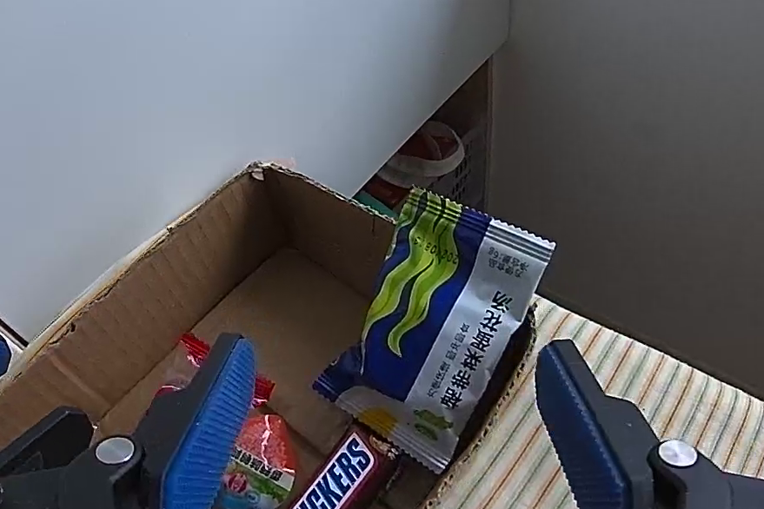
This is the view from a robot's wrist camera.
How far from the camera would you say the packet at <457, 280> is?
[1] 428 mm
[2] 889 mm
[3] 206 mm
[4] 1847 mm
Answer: 3
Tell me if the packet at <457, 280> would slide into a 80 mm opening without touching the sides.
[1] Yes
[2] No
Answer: 1
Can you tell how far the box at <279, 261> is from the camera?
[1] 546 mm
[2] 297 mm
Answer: 2
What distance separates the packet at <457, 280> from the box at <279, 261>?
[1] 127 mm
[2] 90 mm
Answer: 1
